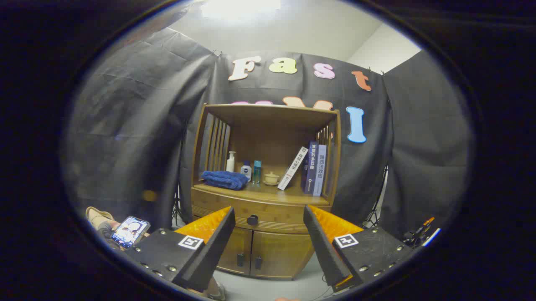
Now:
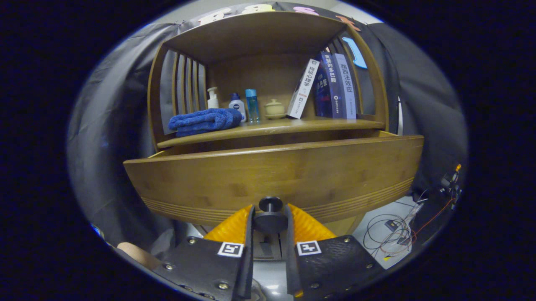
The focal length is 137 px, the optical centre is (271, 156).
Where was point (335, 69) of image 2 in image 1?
[316, 158]
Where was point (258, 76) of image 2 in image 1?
[267, 148]
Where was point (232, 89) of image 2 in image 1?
[246, 152]
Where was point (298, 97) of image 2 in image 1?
[286, 176]
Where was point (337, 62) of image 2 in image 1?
[318, 153]
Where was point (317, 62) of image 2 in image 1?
[306, 150]
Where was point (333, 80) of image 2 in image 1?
[311, 167]
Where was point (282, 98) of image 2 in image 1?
[279, 169]
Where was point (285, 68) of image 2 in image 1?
[286, 145]
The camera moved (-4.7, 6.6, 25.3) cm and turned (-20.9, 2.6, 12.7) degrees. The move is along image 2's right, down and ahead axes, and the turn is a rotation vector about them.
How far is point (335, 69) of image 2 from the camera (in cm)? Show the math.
Same point in image 1: (316, 158)
Lens distortion: too large to triangulate
Estimated depth: about 29.8 cm
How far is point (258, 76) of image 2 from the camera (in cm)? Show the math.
Same point in image 1: (267, 148)
Lens distortion: too large to triangulate
Estimated depth: about 49.5 cm
